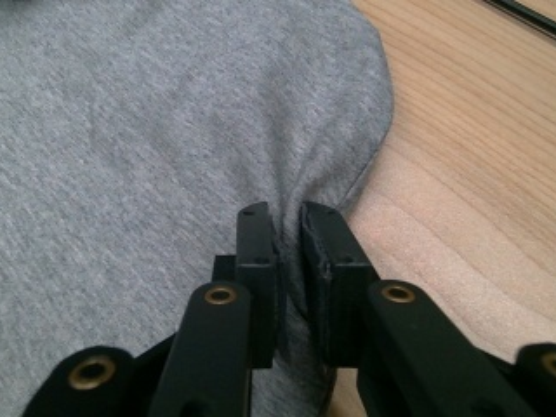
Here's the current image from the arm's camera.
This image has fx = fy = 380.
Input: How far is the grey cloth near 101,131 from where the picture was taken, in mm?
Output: 120
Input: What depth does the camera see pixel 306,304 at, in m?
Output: 0.086
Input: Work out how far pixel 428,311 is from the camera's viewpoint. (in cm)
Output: 6.5
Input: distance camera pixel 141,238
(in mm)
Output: 96
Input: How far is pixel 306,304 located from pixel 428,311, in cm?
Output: 2.9
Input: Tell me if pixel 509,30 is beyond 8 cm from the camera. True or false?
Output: True
